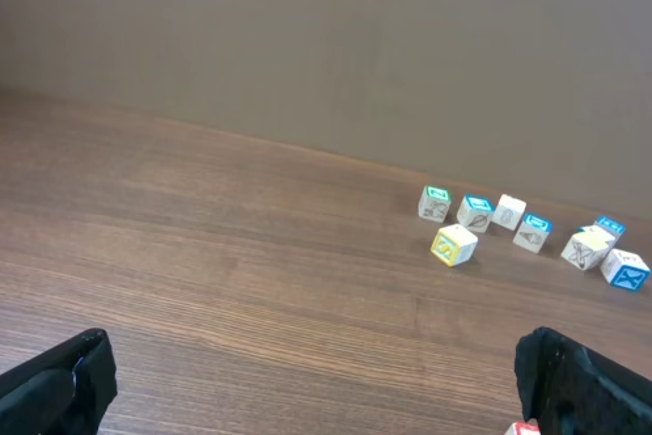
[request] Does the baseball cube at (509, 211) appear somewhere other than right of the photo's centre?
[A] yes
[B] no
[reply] B
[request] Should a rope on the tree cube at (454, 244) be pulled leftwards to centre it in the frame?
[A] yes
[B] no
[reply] A
